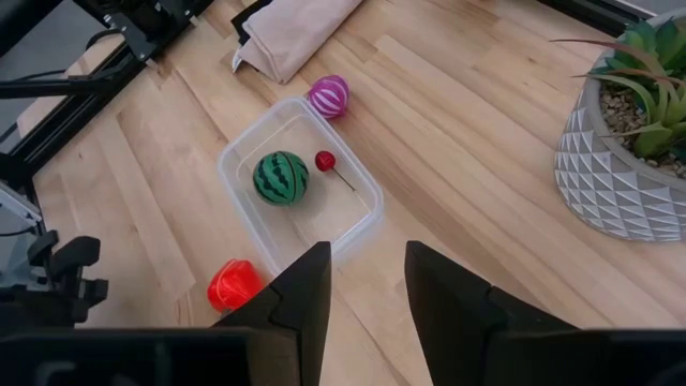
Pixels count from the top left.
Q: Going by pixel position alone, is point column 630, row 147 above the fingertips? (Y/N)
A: Y
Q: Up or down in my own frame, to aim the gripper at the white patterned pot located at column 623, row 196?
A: Down
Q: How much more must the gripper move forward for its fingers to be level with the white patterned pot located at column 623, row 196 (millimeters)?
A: Approx. 122 millimeters
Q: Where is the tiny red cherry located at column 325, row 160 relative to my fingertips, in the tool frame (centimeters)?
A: 3.0 centimeters left, 4.7 centimeters down, 29.8 centimeters forward
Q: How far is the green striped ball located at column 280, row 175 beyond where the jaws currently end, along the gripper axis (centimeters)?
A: Approx. 25.5 centimeters
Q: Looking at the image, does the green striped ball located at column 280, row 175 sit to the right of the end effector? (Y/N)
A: N
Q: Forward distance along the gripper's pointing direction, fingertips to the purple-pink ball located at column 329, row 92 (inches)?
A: Approx. 12.7 inches
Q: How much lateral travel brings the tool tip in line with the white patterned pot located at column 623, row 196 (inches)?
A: 7.1 inches right
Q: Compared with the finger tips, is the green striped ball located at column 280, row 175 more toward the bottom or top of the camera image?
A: Top
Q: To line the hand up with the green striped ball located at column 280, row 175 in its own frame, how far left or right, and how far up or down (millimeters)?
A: 75 millimeters left, 52 millimeters down
